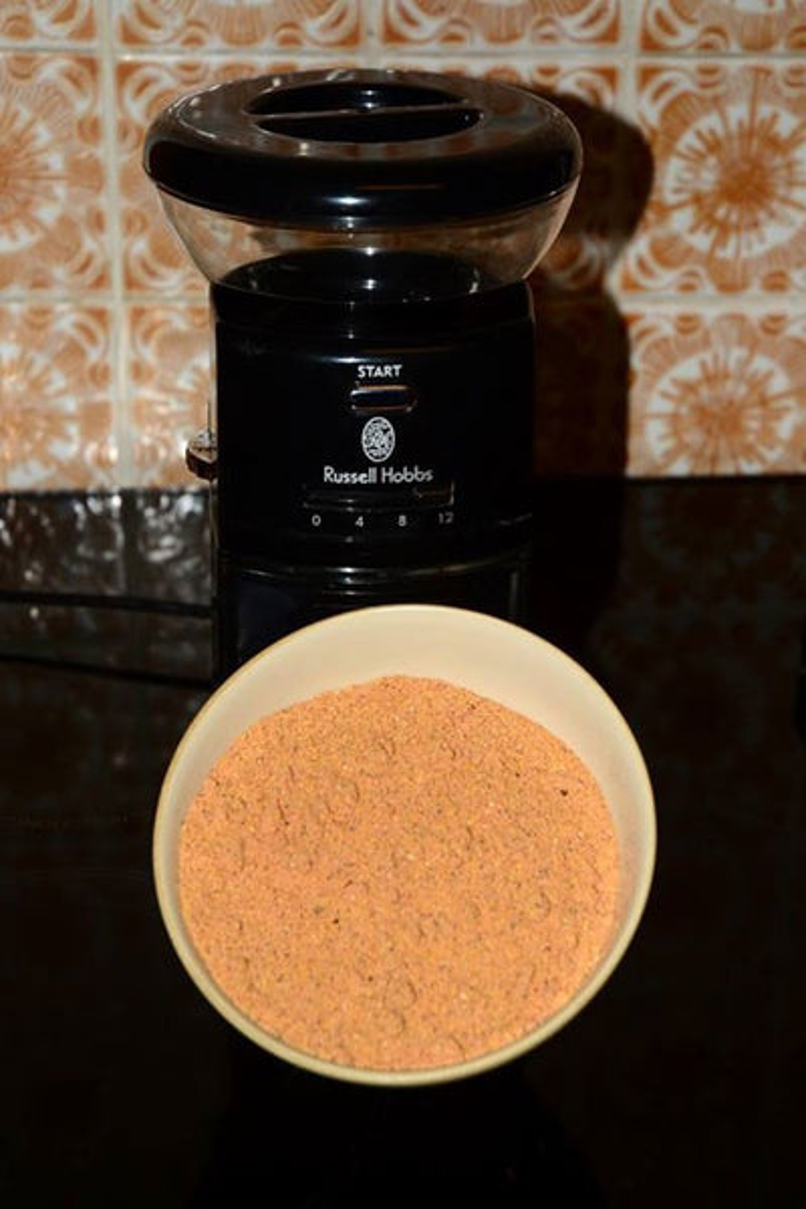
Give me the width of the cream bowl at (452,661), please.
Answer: 5.6 in.
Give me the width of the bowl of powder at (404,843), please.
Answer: 5.6 in.
